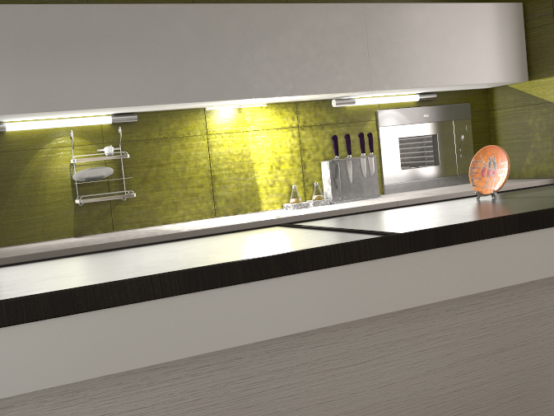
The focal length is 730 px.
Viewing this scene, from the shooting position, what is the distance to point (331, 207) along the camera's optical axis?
3582 millimetres

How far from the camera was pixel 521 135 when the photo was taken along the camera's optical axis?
4.24m

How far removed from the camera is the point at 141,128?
3.43 m

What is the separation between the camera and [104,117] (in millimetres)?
3313

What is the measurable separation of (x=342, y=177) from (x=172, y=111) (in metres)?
0.94

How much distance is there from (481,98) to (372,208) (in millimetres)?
1356

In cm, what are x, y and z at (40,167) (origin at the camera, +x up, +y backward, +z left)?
(18, -322, 106)

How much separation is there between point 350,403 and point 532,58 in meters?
2.73

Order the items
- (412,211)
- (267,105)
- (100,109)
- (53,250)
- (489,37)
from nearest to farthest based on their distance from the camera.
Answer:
(412,211), (53,250), (100,109), (267,105), (489,37)

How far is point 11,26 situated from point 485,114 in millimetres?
2796

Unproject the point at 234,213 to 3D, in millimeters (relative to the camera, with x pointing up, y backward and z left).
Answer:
(-29, -3664, 216)

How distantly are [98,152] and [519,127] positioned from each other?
94.4 inches

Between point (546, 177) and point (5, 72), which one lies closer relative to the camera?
point (5, 72)

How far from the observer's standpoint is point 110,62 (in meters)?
3.02

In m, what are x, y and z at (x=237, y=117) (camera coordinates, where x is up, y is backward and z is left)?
(0.46, -3.66, 0.20)

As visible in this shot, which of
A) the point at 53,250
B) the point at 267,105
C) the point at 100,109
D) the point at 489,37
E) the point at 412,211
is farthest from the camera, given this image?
the point at 489,37

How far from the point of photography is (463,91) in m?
4.34

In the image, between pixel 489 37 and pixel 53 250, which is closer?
pixel 53 250

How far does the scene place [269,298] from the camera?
172cm

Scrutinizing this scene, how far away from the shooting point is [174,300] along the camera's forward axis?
1.61 metres

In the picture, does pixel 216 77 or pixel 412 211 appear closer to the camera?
pixel 412 211

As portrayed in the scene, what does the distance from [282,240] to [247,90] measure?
1.45 m

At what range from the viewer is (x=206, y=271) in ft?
5.36
